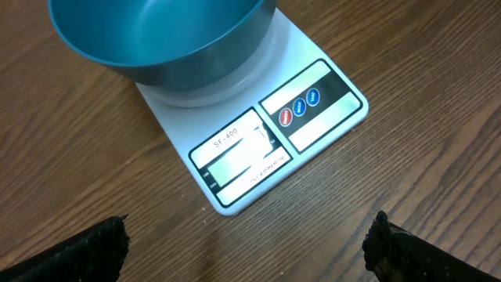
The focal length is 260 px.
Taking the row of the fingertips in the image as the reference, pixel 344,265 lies below it.
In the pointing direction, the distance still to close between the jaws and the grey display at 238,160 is 0.107 meters.
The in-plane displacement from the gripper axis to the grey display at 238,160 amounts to 0.010 meters to the left and 0.031 meters down.
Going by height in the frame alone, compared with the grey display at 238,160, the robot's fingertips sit lower.
